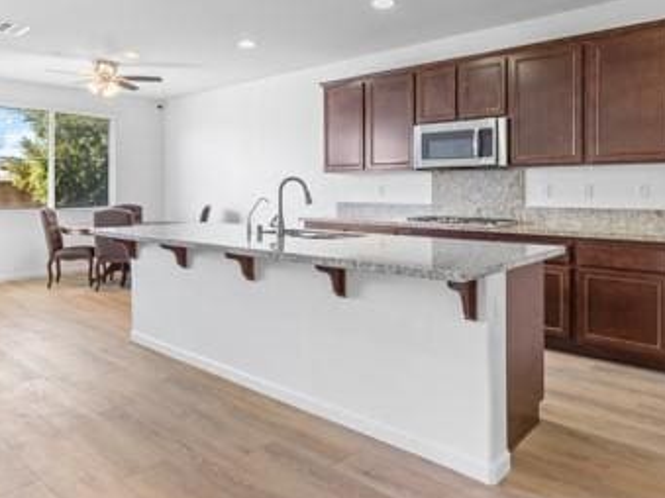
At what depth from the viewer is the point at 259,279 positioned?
3.27 metres

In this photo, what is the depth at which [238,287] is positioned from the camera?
11.2 feet

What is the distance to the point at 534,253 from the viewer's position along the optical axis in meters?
2.53

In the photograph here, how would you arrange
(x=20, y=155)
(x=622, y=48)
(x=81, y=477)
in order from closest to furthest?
(x=81, y=477) < (x=622, y=48) < (x=20, y=155)

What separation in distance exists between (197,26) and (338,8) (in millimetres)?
1343

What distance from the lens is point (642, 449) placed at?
2631 mm

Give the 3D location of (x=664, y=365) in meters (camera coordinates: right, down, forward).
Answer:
(2.15, 0.75, 3.67)

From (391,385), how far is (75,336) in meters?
3.09

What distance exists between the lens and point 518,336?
2.61 metres

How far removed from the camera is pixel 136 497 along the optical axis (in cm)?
221

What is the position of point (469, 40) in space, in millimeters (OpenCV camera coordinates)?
(1303, -1995, 5151)

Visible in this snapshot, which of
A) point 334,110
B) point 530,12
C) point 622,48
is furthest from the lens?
point 334,110

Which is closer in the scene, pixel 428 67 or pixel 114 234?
pixel 114 234

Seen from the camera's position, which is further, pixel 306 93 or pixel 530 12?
pixel 306 93

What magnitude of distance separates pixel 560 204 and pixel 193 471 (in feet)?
11.9

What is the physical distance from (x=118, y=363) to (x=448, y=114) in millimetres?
3389

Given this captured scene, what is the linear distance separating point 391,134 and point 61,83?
4.86 m

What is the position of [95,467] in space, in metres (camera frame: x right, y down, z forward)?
(-1.04, 0.95, 2.44)

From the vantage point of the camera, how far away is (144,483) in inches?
91.2

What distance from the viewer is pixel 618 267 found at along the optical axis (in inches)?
148

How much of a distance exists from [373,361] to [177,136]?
6.87 meters

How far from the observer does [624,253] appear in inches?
147

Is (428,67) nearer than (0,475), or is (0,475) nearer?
(0,475)
